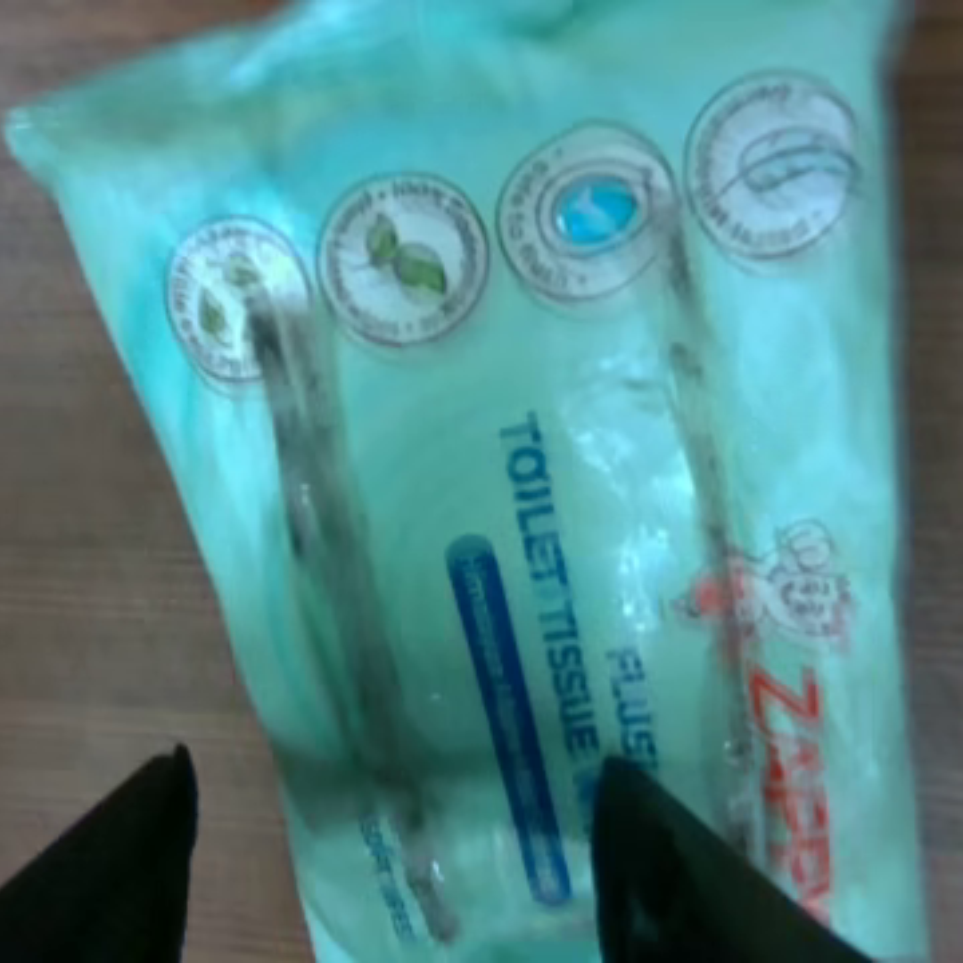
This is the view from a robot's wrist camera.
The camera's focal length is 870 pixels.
Operator: sideways offset the pale green toilet-tissue pack at pixel (x=536, y=458) vs gripper
Reply in plain English.
Robot: Roughly 14 millimeters to the right for the pale green toilet-tissue pack at pixel (x=536, y=458).
